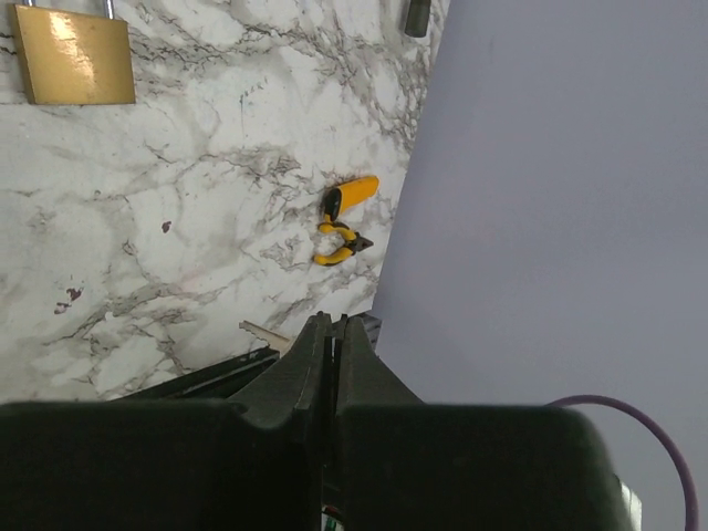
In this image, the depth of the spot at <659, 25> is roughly 57 cm.
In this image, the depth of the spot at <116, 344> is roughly 32 cm.
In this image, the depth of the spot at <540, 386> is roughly 68 cm.
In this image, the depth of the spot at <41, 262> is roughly 26 cm.
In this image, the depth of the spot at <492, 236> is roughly 69 cm.
